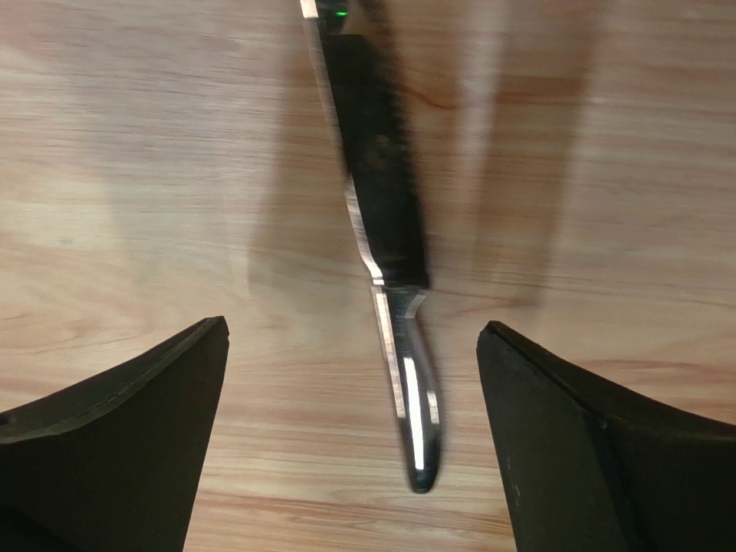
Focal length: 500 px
Looking through the camera, the knife @ column 388, row 230 is about 5.7 inches away.
The camera sees point column 244, row 421 at a depth of 7.9 inches.
Point column 180, row 494 is at a depth of 4.3 inches.
